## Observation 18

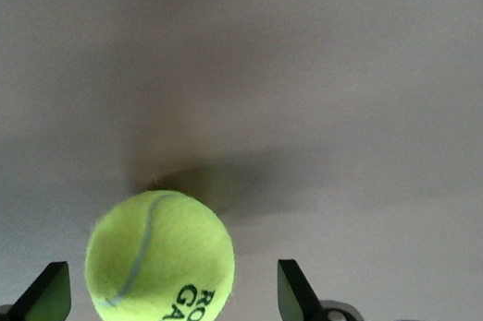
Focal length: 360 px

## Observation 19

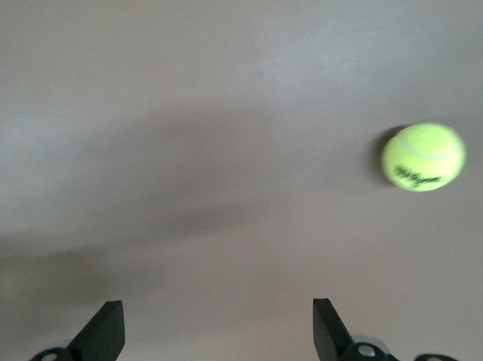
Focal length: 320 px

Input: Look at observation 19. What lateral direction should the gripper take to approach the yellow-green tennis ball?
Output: right
